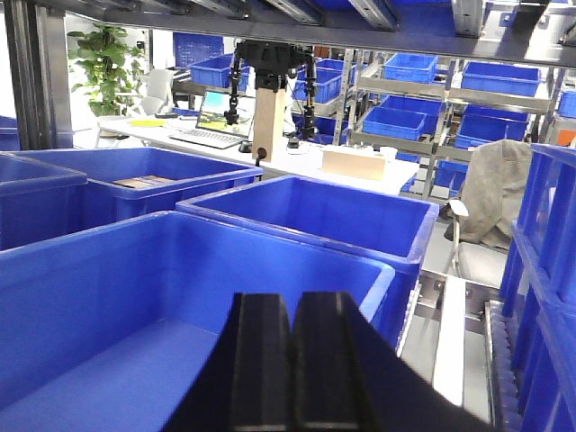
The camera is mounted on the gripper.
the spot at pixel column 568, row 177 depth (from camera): 55 cm
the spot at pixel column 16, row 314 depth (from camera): 42 cm
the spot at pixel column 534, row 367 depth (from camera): 53 cm
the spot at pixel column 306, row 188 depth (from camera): 103 cm
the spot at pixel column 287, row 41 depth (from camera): 86 cm
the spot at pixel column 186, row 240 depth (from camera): 63 cm
